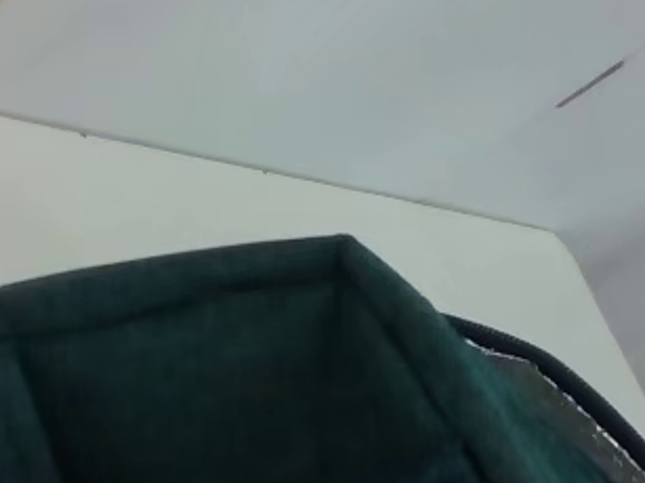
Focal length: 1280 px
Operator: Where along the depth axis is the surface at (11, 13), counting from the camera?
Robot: 0.462 metres
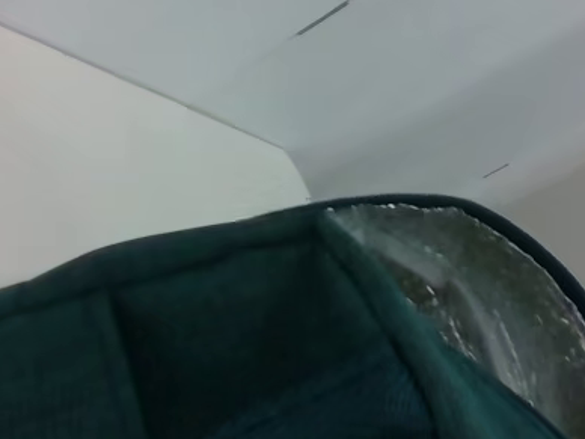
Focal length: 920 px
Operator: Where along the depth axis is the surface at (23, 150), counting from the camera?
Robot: 0.468 metres
